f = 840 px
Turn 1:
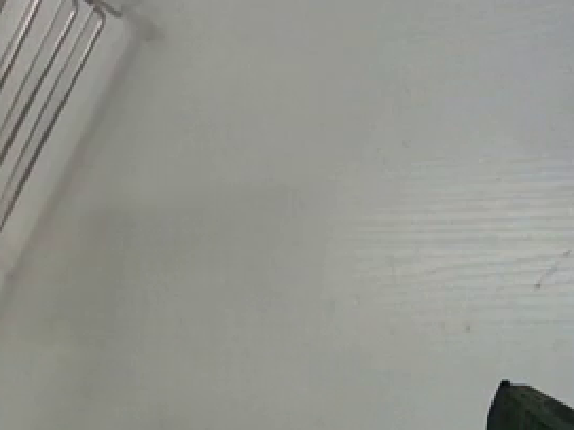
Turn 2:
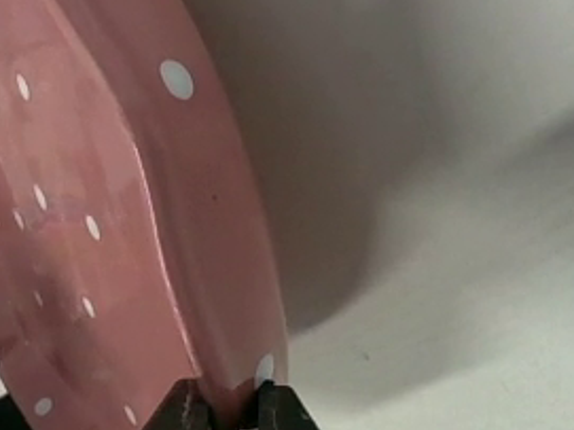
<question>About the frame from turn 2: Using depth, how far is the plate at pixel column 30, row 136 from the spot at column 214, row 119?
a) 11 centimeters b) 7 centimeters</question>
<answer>a</answer>
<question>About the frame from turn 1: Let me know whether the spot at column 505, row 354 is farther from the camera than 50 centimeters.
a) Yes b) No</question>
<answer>b</answer>
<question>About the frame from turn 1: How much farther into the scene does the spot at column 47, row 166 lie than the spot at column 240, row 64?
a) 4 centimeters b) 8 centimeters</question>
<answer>b</answer>
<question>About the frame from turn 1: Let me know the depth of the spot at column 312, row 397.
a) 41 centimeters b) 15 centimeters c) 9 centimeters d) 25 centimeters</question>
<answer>a</answer>
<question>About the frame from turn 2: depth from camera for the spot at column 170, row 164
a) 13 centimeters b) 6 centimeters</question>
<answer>a</answer>
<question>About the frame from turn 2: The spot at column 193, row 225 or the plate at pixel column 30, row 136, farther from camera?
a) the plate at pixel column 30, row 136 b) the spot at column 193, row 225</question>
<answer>a</answer>
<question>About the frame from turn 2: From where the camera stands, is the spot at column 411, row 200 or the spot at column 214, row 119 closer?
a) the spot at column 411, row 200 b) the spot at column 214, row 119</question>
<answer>b</answer>
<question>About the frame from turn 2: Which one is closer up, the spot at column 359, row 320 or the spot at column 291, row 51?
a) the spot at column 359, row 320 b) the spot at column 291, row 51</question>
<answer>b</answer>
